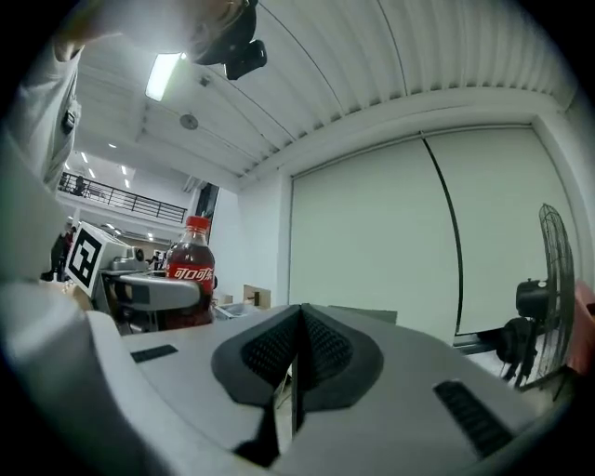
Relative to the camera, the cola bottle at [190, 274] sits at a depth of 12 centimetres.
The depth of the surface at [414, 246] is 96 centimetres.
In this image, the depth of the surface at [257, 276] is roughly 174 centimetres.
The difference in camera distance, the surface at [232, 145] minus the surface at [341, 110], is 48 centimetres.
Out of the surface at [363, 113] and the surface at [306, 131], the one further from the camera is the surface at [306, 131].
